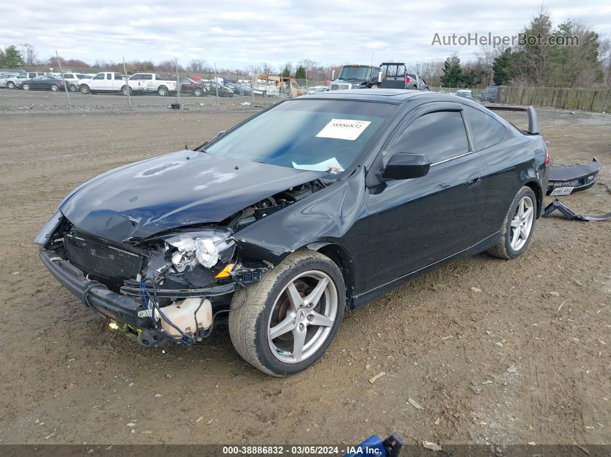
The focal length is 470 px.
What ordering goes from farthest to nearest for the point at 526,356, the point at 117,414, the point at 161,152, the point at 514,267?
the point at 161,152 → the point at 514,267 → the point at 526,356 → the point at 117,414

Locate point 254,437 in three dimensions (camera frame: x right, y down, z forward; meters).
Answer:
(-0.27, 1.12, 2.56)

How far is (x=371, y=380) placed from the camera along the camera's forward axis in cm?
306

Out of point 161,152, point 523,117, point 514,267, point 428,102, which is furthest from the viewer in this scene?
point 523,117

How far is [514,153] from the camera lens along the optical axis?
4645 mm

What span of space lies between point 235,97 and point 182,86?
4284 mm

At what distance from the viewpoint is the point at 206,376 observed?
10.0 feet

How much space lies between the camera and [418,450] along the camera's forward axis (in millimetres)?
2500

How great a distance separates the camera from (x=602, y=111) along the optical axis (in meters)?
29.3

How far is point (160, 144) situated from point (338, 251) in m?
9.94

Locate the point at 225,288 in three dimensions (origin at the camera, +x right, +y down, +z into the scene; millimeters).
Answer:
(-450, 341, 2684)

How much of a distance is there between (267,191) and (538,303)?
2.68 m

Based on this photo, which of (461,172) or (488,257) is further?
(488,257)

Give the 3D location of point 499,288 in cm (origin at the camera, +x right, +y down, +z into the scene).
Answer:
(181, 56, 444)

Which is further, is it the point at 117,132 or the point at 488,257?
the point at 117,132

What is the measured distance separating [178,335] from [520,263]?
379 centimetres

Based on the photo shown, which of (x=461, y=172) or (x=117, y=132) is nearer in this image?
(x=461, y=172)

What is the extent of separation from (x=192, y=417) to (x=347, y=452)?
0.91 meters

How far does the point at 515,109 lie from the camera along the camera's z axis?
5258 millimetres

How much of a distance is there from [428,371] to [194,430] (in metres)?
1.54

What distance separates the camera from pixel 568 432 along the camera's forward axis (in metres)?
2.64

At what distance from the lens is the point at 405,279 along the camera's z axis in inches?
147

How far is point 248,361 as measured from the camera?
2.89 meters
